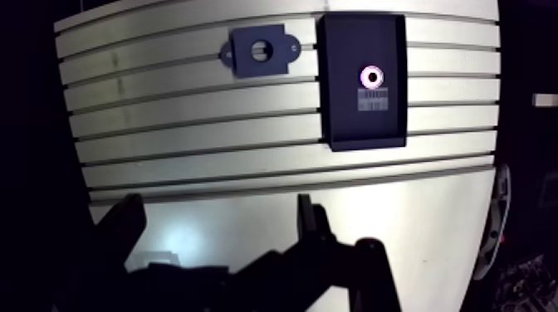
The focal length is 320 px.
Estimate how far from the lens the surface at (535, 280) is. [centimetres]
Looks like 162.6 centimetres.
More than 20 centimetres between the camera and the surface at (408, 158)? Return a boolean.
True
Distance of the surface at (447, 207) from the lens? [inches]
I'd say 21.3 inches.
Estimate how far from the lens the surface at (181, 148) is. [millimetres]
Estimated at 511 millimetres.
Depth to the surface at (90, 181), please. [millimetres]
531 millimetres or so.
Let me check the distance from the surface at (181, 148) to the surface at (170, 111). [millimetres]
That's roughly 65 millimetres.
